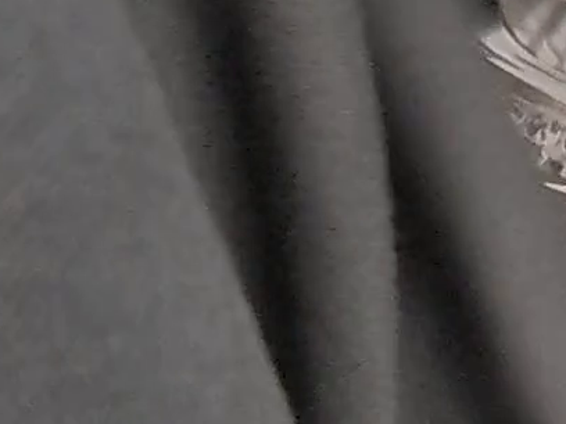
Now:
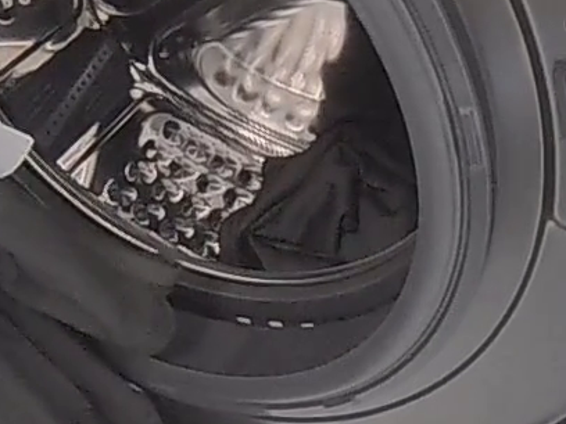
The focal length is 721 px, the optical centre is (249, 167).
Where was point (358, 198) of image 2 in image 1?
out of view
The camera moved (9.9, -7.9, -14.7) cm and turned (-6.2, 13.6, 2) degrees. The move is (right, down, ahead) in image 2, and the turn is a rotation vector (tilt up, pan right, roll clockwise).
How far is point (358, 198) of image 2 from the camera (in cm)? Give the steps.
Same point in image 1: out of view, so can't triangulate
Depth ≈ 50.2 cm
